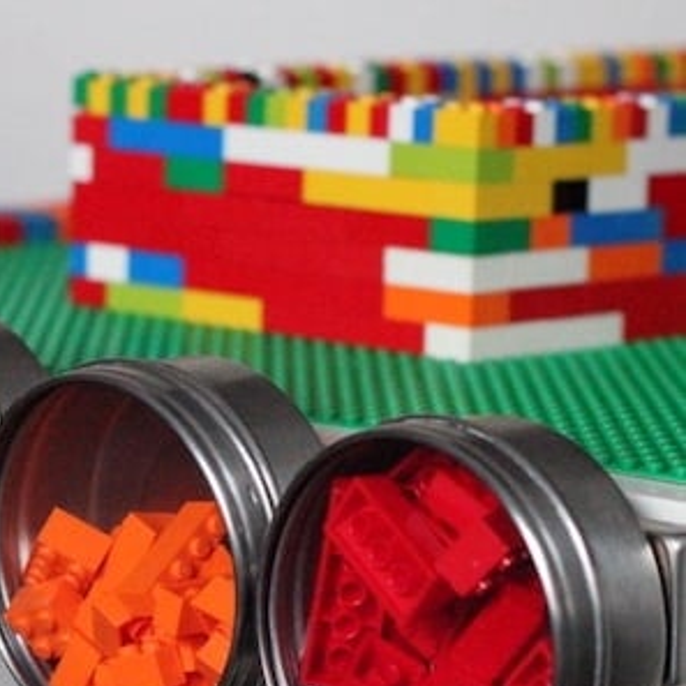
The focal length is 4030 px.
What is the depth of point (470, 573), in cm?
64.0
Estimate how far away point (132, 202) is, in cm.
85.7
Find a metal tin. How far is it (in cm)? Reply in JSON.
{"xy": [571, 585], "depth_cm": 62.7}
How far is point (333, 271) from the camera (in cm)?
81.6
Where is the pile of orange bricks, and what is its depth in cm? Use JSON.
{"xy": [130, 615], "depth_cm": 69.5}
